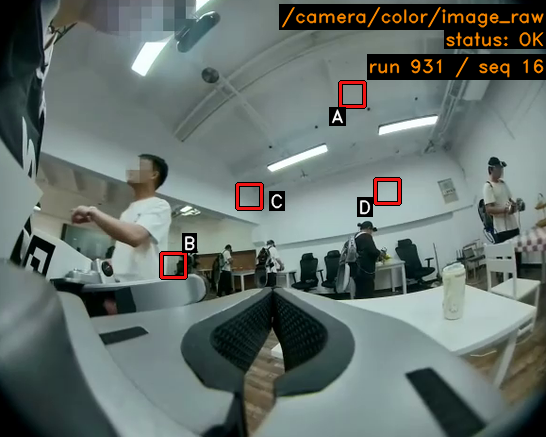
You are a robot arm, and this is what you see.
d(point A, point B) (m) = 8.34
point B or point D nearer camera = point D
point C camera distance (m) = 3.84
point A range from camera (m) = 1.66
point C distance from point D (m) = 3.43
